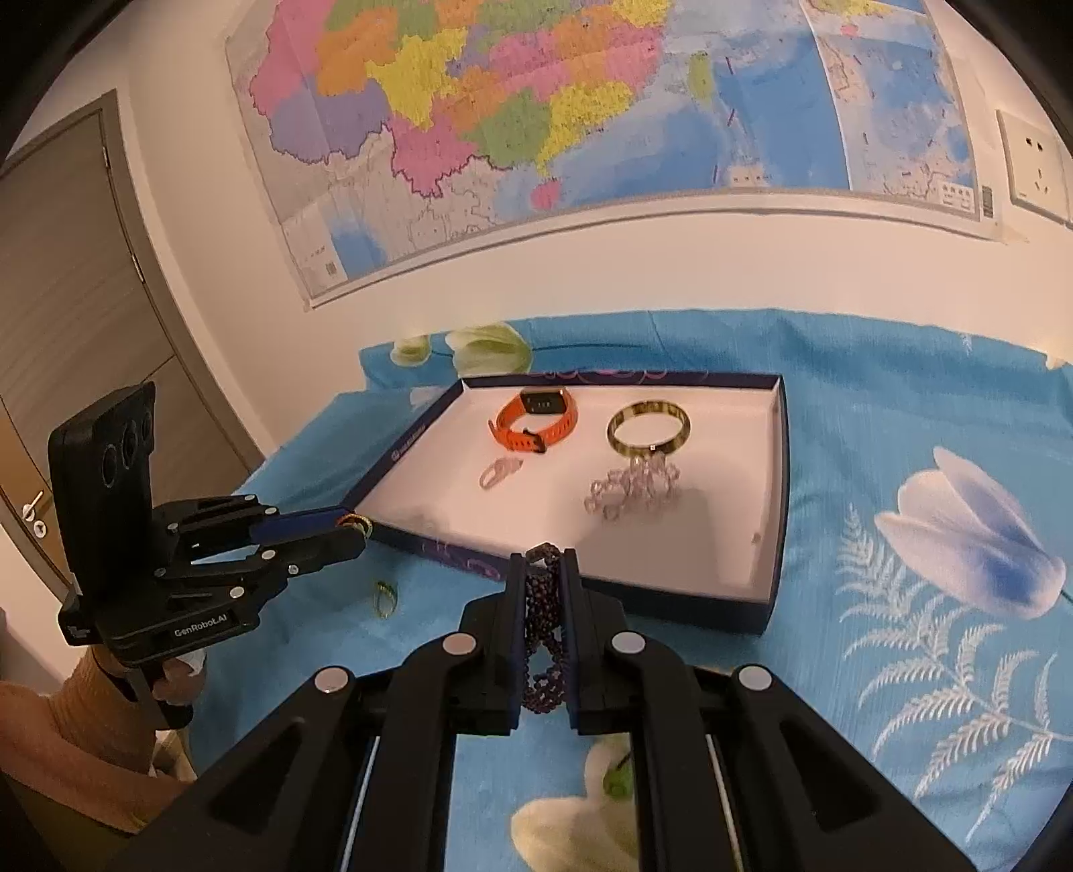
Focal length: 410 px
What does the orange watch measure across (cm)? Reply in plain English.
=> Best guess: 6.9 cm.
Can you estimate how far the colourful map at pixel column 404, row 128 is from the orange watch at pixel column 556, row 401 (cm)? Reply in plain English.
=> Around 36.4 cm, point to point.
